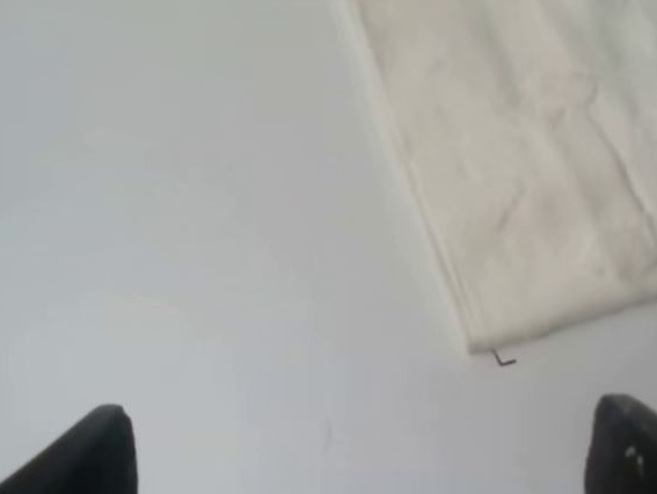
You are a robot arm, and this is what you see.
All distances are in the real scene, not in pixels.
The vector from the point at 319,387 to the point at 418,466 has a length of 6.4 centimeters.
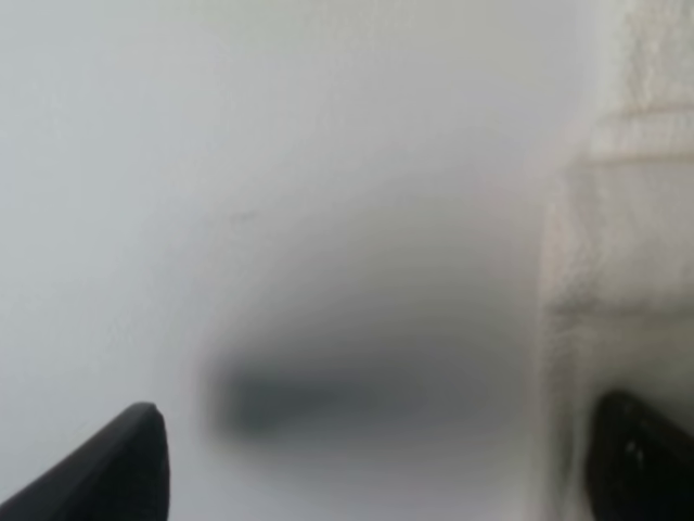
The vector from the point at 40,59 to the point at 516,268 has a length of 9.0 centimeters.
